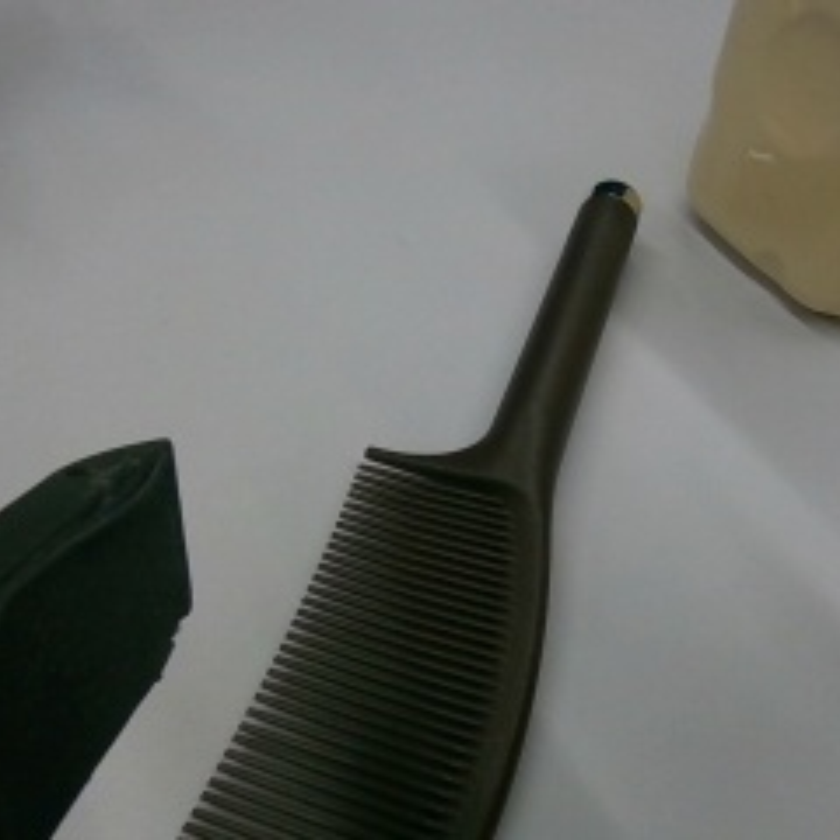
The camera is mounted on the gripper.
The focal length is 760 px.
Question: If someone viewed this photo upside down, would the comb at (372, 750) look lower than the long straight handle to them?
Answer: no

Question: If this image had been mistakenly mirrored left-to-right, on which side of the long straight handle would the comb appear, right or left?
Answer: right

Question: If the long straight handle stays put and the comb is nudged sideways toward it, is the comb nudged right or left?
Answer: right

